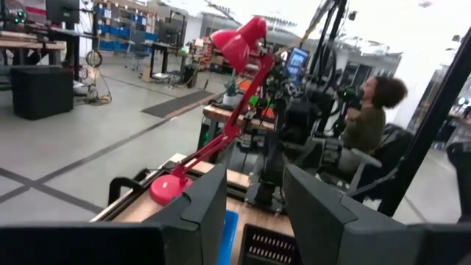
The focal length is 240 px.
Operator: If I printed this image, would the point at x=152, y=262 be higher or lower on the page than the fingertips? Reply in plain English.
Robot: The point at x=152, y=262 is lower in the image.
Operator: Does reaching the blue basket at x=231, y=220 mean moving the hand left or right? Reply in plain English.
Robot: Left for the blue basket at x=231, y=220.
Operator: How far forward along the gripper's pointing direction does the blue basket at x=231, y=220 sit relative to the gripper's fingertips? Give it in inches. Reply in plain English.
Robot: 9.4 inches or so.
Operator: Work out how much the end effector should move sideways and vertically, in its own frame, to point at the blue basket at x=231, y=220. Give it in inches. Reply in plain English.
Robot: Shift 0.8 inches left and 8.8 inches down.
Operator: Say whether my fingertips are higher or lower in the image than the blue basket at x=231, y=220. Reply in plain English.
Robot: The fingertips are higher in the image.
